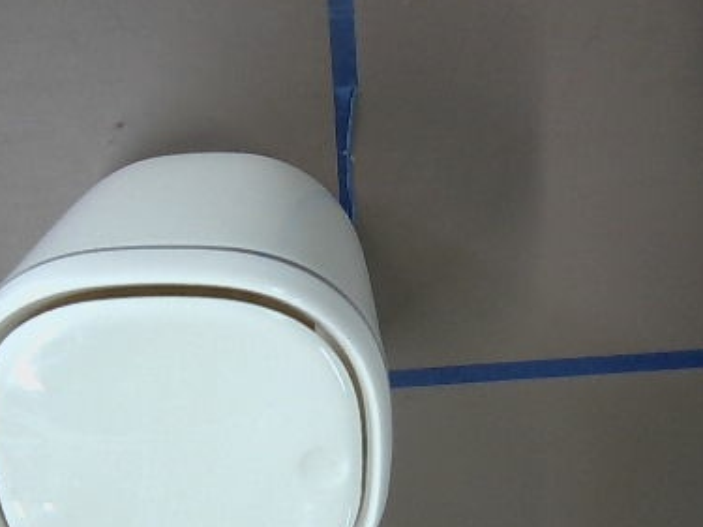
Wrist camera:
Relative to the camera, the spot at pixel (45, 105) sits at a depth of 34.8 centimeters.
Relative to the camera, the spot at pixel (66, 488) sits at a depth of 25.8 centimeters.
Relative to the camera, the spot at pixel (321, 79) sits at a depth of 34.8 centimeters.
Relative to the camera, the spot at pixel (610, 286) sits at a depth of 38.8 centimeters.
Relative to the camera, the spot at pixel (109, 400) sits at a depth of 24.7 centimeters.
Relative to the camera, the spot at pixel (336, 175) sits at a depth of 36.4 centimeters.
